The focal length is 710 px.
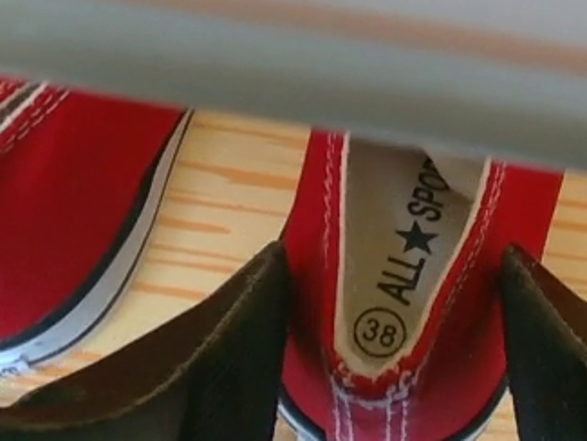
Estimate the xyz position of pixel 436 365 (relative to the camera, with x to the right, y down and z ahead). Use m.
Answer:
(0.026, 0.026, 0.128)

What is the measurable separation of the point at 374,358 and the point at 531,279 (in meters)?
0.031

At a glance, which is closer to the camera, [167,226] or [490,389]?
[490,389]

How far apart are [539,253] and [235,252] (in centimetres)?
8.9

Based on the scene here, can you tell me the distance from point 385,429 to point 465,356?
0.065 ft

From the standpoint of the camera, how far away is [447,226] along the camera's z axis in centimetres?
13.5

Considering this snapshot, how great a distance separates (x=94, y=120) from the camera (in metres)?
0.162

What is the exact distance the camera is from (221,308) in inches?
4.33

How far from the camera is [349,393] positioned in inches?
5.03

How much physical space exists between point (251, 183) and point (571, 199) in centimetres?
9.5

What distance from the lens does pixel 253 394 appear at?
0.111m

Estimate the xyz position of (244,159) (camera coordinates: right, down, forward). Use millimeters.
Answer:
(-14, -18, 211)

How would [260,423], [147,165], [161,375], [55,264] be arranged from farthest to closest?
[147,165]
[55,264]
[260,423]
[161,375]

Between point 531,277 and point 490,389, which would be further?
point 490,389

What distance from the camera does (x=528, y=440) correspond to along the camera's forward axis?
11.1cm

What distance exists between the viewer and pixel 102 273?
0.178 meters

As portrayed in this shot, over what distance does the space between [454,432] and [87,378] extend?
0.255 ft

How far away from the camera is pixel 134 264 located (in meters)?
0.194

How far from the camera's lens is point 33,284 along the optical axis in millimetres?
163

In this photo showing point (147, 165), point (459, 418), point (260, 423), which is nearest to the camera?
point (260, 423)

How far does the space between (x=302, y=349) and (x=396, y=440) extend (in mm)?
24

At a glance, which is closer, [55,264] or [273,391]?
[273,391]

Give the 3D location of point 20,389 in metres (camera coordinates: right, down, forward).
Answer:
(-0.066, 0.041, 0.187)
